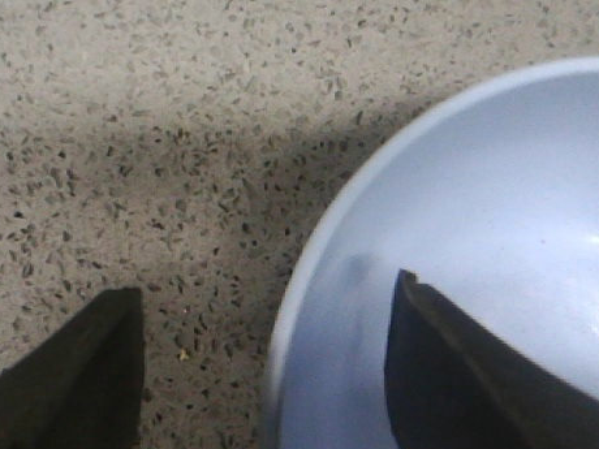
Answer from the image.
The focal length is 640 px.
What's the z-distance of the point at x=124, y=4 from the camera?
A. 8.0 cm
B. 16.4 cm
B. 16.4 cm
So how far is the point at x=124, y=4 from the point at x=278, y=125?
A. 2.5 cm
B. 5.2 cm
B. 5.2 cm
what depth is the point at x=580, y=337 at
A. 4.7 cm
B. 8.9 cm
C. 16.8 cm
C. 16.8 cm
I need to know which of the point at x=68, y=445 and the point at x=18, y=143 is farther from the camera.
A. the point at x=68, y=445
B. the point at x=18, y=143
B. the point at x=18, y=143
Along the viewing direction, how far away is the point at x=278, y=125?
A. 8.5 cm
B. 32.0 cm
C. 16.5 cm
C. 16.5 cm
